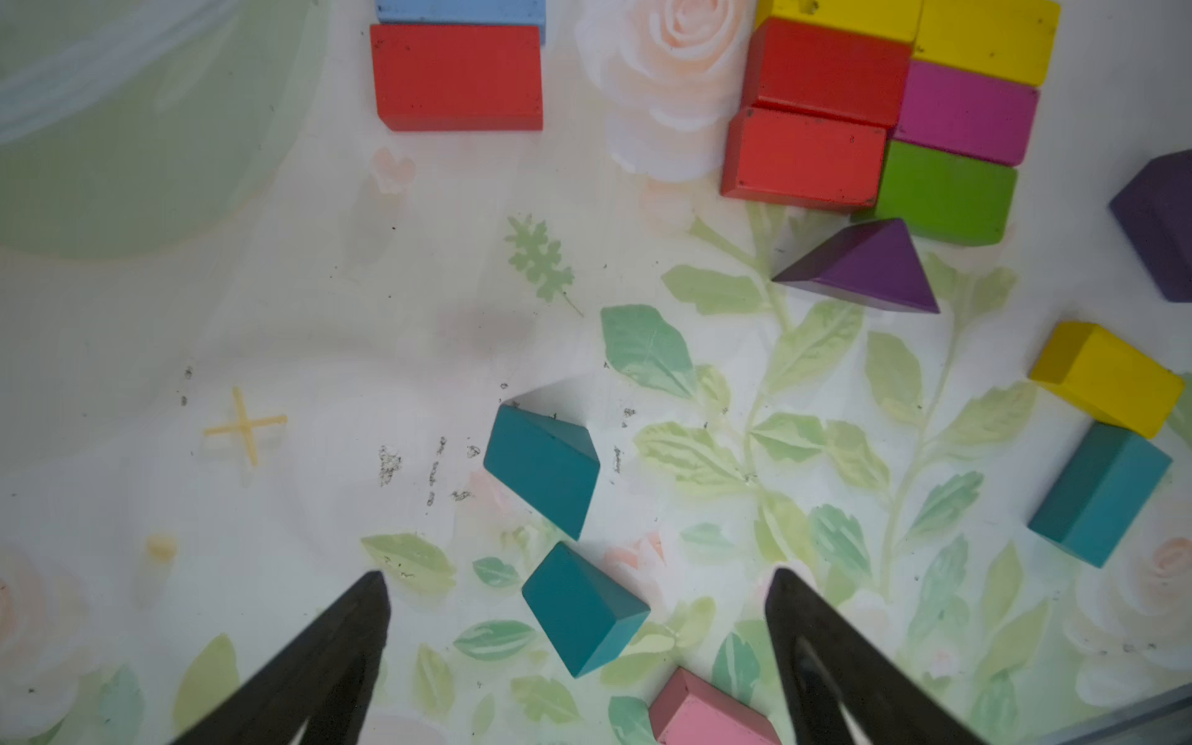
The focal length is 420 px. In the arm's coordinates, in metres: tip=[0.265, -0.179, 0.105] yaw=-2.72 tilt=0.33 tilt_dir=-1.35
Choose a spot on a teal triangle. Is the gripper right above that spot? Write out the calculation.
Teal triangle: at (542, 467)
Spot straight below the gripper: (572, 481)
Gap right in the picture ≈ -0.012 m
Gap up in the picture ≈ 0.001 m
Picture right, in the arm's axes = (cos(yaw), sin(yaw)) = (cos(-2.72), sin(-2.72)) = (-0.912, -0.409)
Picture up, in the arm's axes = (-sin(yaw), cos(yaw)) = (0.409, -0.912)
Move = gap right × picture right + gap up × picture up = -0.012 × (-0.912, -0.409) + 0.001 × (0.409, -0.912) = (0.011, 0.004) m
Target = tip + move = (0.265, -0.179) + (0.011, 0.004) = (0.276, -0.175) m
Distance to move = √(0.011² + 0.004²) = 0.012 m
Lined up (within 0.02 m)? 0.012 < 0.02, so yes
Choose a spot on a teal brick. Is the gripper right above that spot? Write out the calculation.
Teal brick: at (584, 609)
Spot straight below the gripper: (572, 481)
Gap right in the picture ≈ 0.005 m
Gap up in the picture ≈ -0.062 m
Picture right, in the arm's axes = (cos(yaw), sin(yaw)) = (cos(-2.72), sin(-2.72)) = (-0.912, -0.409)
Picture up, in the arm's axes = (-sin(yaw), cos(yaw)) = (0.409, -0.912)
Move = gap right × picture right + gap up × picture up = 0.005 × (-0.912, -0.409) + (-0.062) × (0.409, -0.912) = (-0.030, 0.054) m
Target = tip + move = (0.265, -0.179) + (-0.030, 0.054) = (0.235, -0.125) m
Distance to move = √((-0.030)² + 0.054²) = 0.062 m
Lined up (within 0.02 m)? 0.062 ≥ 0.02, so no
